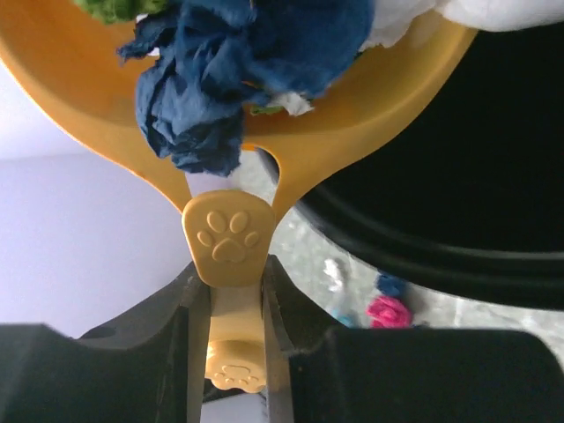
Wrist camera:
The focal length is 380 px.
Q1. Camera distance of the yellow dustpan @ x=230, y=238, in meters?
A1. 0.100 meters

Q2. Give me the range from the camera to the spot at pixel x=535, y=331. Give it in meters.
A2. 0.350 meters

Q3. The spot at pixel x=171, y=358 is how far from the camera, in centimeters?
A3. 6.5 centimeters

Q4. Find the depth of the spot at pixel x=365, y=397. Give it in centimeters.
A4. 3.0 centimeters

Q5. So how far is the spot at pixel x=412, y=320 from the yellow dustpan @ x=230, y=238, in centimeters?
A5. 43.9 centimeters

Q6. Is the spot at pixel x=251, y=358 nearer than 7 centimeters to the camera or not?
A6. nope

